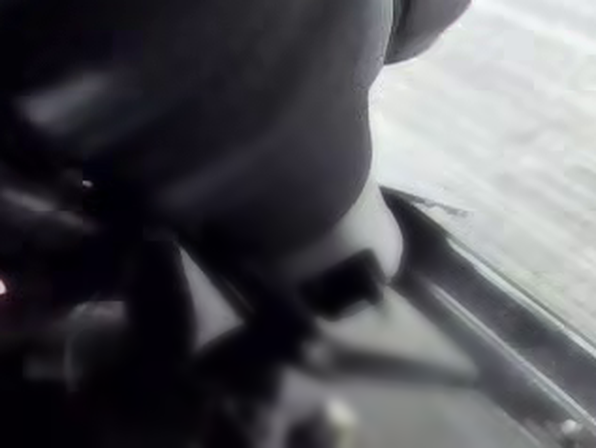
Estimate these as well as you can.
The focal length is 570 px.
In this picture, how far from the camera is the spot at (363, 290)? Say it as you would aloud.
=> One hundred forty-two millimetres.
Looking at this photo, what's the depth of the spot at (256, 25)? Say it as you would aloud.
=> One hundred five millimetres.
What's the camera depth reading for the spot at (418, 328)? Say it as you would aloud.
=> One hundred fifty-eight millimetres.
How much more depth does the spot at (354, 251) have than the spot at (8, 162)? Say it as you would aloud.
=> Thirty-five millimetres.
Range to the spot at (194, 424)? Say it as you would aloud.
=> One hundred twenty-seven millimetres.
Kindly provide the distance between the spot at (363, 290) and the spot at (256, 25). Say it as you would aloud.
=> Sixty-six millimetres.
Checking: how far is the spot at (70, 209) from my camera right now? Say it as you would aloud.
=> One hundred twenty-two millimetres.
